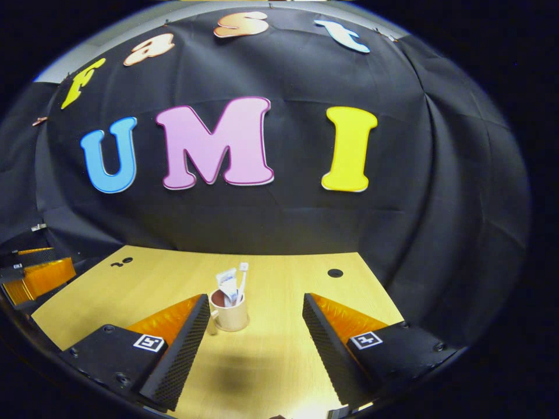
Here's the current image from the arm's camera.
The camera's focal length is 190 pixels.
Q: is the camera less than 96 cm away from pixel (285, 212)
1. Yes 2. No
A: 1
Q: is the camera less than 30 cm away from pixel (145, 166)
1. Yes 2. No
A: 2
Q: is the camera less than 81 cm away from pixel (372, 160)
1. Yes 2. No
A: 1
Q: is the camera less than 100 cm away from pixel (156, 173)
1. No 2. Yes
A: 2
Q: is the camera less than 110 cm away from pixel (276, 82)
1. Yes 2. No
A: 1
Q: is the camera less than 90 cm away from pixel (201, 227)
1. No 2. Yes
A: 2
